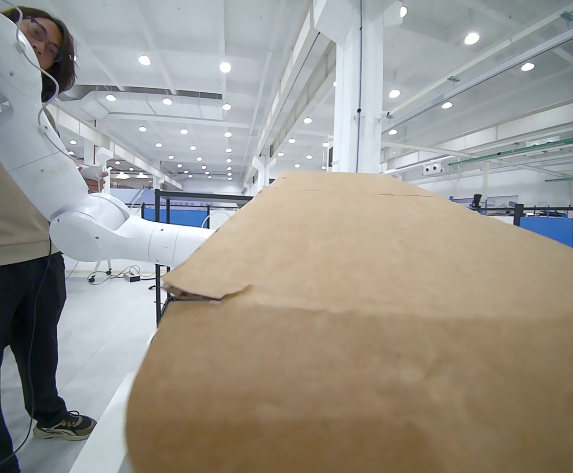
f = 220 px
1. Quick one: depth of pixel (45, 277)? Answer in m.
0.636 meters
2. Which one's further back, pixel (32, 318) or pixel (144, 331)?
pixel (144, 331)
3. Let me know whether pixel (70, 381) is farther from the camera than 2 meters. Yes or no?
no
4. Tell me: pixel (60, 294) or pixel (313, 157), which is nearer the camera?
pixel (60, 294)
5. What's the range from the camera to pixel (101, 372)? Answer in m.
1.252 meters
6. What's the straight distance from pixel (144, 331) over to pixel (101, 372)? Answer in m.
0.472 meters
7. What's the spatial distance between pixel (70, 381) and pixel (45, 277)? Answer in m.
0.949 meters
